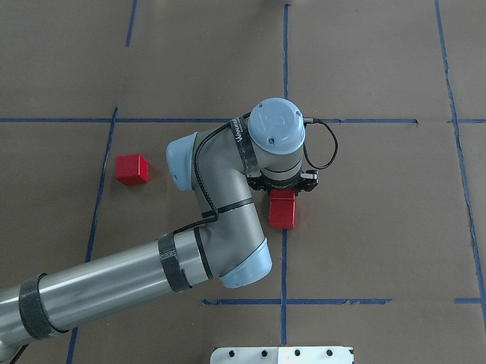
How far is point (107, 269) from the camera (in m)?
0.485
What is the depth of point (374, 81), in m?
0.939
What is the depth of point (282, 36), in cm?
97.9
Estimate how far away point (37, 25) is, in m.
0.984
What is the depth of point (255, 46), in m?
0.976
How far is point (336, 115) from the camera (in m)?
0.902
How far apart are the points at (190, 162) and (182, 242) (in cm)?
10.6
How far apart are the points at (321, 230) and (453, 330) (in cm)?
31.7
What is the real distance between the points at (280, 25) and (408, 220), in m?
0.581
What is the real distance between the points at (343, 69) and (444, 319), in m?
0.601
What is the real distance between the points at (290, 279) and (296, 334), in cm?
10.3
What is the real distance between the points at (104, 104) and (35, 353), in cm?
53.3
